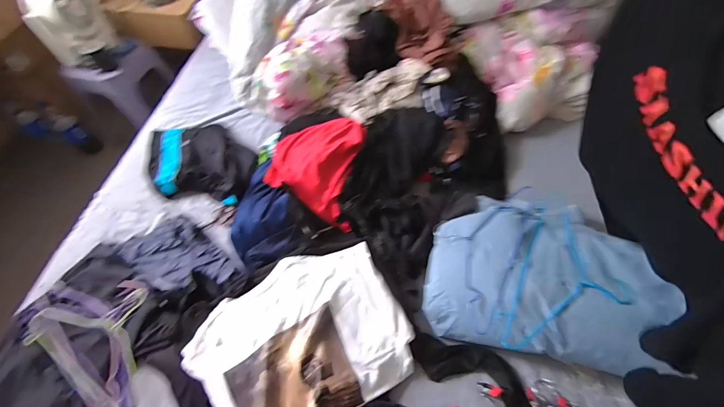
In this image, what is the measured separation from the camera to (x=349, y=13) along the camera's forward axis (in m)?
1.171

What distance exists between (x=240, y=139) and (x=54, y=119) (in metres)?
1.294

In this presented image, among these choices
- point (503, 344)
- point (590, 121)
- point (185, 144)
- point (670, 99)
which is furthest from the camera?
point (185, 144)

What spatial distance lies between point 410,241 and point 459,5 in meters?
0.902

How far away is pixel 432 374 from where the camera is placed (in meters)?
0.759

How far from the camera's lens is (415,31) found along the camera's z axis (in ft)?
3.906

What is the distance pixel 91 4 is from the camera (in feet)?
4.371

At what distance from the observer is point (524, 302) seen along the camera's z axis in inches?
27.26

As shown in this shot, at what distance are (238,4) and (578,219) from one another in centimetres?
136.8

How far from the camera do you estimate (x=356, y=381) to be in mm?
709

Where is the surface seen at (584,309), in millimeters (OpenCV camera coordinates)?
(475, 227, 680)

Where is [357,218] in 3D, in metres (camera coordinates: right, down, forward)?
(-0.014, 0.043, 0.912)

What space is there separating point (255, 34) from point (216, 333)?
104.1 centimetres

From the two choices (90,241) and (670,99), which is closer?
(670,99)

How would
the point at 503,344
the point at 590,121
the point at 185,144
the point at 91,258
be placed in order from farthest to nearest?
the point at 185,144
the point at 91,258
the point at 503,344
the point at 590,121

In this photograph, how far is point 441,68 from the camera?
1098 mm

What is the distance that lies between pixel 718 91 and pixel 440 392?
2.354 ft

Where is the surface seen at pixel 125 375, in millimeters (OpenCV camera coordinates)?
(-575, 418, 773)

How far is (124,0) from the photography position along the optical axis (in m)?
1.601

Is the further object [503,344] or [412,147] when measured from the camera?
[412,147]

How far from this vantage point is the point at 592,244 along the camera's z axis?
76.1cm

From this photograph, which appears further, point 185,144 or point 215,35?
point 215,35

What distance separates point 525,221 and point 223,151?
95.6 cm
